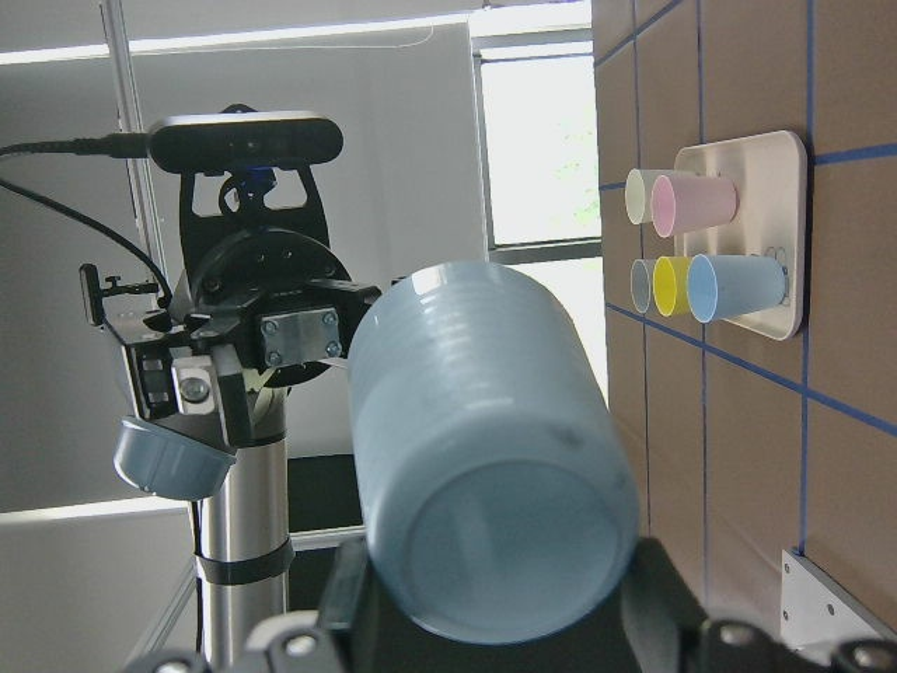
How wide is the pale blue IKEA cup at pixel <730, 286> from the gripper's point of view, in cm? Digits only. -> 6.6
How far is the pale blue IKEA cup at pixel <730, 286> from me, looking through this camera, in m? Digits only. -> 0.687
